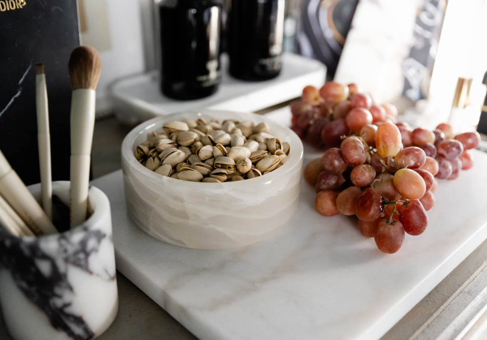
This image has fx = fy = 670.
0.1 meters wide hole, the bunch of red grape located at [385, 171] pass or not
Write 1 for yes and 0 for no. 0
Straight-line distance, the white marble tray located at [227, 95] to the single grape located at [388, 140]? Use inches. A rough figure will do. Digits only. 10
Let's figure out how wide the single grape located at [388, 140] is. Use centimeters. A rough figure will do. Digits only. 2
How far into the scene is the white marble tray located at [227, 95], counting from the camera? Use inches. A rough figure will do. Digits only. 30
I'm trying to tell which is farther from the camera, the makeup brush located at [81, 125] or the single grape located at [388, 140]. single grape
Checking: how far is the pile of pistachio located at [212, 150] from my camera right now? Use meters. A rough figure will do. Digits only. 0.53
